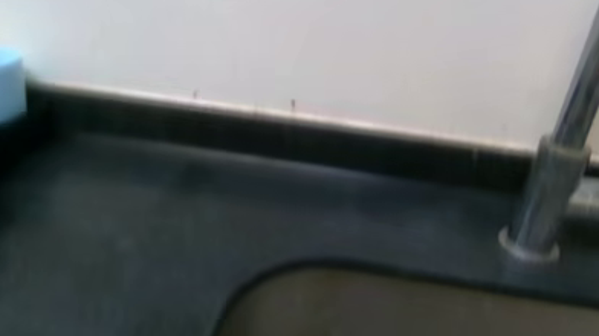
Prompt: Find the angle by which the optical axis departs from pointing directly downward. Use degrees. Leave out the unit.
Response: 61

